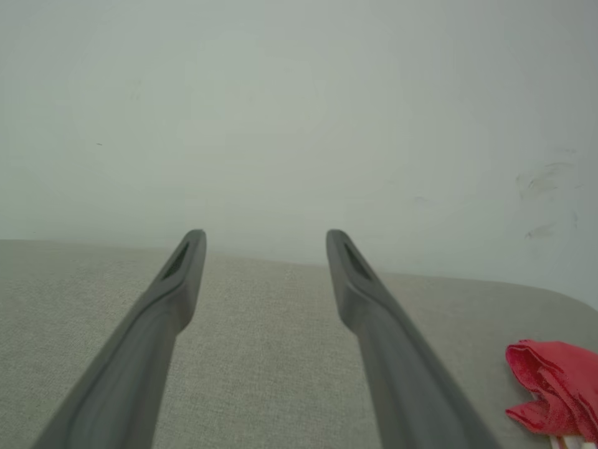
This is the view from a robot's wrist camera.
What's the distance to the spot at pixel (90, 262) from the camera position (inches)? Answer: 17.7 in
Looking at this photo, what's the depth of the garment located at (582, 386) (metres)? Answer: 0.243 m
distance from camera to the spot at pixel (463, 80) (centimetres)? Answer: 50.8 cm
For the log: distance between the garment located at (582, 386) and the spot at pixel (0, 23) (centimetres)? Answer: 106.1 cm
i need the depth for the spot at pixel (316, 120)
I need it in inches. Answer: 21.9 in
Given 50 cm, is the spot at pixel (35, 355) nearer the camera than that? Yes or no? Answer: Yes
